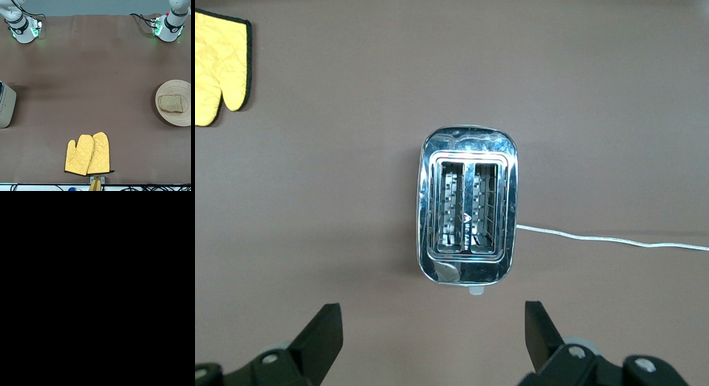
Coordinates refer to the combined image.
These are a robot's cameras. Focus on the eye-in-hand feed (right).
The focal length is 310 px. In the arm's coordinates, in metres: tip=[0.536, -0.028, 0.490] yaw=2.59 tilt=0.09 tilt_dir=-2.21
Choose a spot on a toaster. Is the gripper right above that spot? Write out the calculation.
Toaster: pixel (468, 213)
Going straight down, the gripper lands at: (444, 224)
Error right in the picture ≈ 0.039 m
Error up in the picture ≈ 0.021 m
Picture right, in the arm's axes = (cos(yaw), sin(yaw)) = (cos(2.59), sin(2.59)) = (-0.852, 0.524)
Picture up, in the arm's axes = (-sin(yaw), cos(yaw)) = (-0.524, -0.852)
Move = error right × picture right + error up × picture up = 0.039 × (-0.852, 0.524) + 0.021 × (-0.524, -0.852) = (-0.044, 0.003) m
Goal = tip + move = (0.536, -0.028) + (-0.044, 0.003) = (0.492, -0.025) m
Length of the move = √((-0.044)² + 0.003²) = 0.044 m
Lined up (within 0.02 m)? 0.044 ≥ 0.02, so no
